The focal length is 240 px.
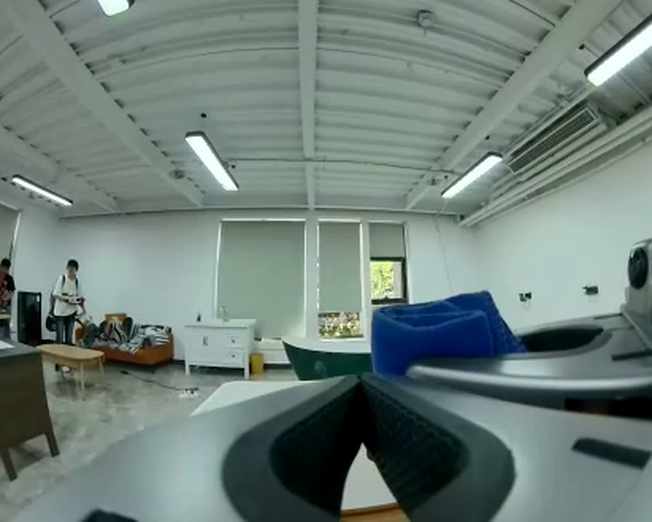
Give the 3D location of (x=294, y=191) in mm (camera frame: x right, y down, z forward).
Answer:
(-523, -1121, 3804)

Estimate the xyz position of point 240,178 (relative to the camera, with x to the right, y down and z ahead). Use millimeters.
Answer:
(-1251, -1177, 3329)

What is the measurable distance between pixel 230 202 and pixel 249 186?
1.674 ft

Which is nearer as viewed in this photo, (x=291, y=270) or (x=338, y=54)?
(x=338, y=54)

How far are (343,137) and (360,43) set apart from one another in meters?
1.141

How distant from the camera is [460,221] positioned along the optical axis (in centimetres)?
416.1

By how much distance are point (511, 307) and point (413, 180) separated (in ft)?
8.725

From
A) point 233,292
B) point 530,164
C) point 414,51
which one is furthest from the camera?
point 233,292

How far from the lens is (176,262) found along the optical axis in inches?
148.33

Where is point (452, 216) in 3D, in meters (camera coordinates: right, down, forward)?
(2.451, -0.872, 4.220)

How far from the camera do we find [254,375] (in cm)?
331.7

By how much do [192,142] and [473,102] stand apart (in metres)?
2.621

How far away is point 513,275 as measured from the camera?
322.4 cm

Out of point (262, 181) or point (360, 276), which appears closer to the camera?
point (262, 181)

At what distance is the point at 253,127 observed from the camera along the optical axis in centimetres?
228.0

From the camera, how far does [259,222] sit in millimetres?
4121

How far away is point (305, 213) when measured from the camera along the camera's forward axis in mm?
4183

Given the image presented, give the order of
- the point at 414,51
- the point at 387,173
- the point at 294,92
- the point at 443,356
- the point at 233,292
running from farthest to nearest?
the point at 233,292 > the point at 387,173 > the point at 294,92 > the point at 414,51 > the point at 443,356

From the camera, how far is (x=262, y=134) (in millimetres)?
2399

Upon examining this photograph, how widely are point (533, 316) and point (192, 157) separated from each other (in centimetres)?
520.8

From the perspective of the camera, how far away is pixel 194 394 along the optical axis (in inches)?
97.19

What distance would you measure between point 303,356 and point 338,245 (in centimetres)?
220.4

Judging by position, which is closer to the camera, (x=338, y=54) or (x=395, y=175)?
(x=338, y=54)
